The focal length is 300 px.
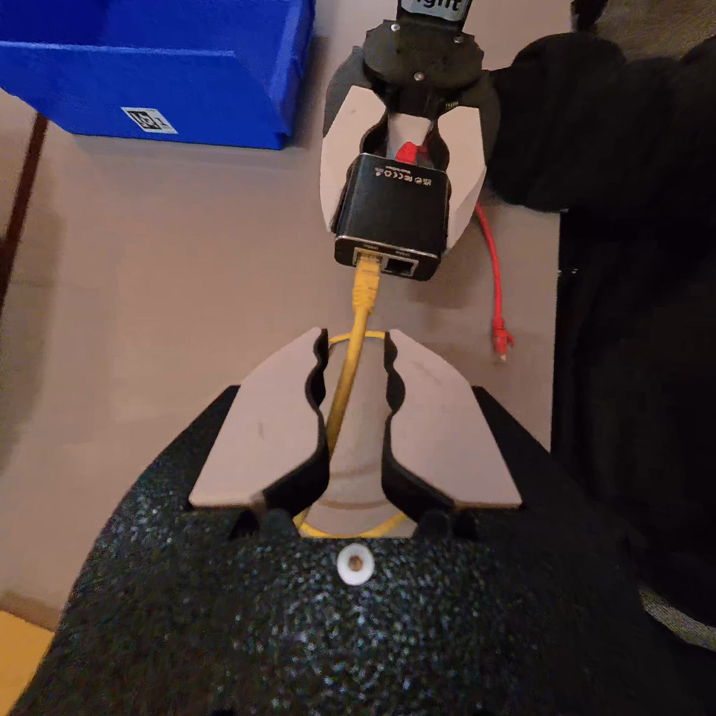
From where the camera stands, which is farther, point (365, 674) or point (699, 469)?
point (699, 469)

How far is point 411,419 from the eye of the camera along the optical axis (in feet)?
0.266

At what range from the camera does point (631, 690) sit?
3.8cm

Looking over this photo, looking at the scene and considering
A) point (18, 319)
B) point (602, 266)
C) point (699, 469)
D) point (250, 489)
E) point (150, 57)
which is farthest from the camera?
point (18, 319)

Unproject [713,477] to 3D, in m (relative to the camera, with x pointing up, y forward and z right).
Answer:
(-0.082, 0.206, 0.244)

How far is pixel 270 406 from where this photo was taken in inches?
3.34

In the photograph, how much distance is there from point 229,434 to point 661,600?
42.9cm

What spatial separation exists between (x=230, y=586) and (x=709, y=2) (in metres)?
2.096

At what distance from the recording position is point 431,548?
51 mm

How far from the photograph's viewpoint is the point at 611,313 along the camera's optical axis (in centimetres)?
27.0

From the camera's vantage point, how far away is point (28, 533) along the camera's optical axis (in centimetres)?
30.0

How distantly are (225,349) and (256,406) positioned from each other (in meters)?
0.243

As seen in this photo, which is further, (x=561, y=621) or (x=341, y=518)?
(x=341, y=518)

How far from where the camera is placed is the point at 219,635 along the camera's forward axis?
42 millimetres

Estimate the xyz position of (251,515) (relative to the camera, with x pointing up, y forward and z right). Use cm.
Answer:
(-3.3, 6.2, -2.2)

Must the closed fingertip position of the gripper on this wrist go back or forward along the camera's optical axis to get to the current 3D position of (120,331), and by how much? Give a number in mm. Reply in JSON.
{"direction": "forward", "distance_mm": 175}

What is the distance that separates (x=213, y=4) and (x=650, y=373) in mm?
598

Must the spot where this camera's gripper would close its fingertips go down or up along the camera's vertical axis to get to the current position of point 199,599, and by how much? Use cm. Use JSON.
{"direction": "down", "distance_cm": 4.7}

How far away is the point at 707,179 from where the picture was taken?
249 millimetres

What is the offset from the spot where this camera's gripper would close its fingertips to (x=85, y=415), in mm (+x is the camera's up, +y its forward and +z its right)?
(-70, 167, -281)

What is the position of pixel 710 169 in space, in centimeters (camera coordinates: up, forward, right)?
(15.4, 24.4, 28.7)

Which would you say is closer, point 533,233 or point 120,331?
point 533,233

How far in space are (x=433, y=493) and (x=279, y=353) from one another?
0.069 meters

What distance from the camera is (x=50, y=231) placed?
1.121 ft

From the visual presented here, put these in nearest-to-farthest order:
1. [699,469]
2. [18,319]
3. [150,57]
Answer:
[699,469] → [150,57] → [18,319]

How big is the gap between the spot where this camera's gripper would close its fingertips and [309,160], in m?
0.272

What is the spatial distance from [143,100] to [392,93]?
0.836ft
